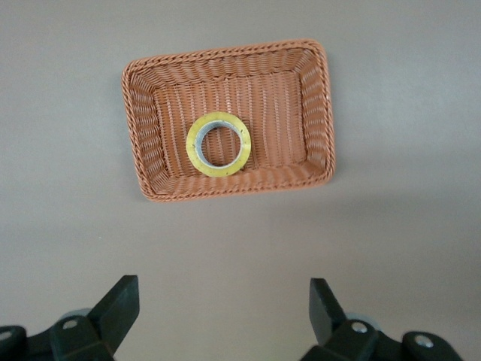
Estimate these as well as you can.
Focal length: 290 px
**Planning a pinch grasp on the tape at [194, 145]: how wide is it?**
0.111m

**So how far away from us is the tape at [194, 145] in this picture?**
0.501m

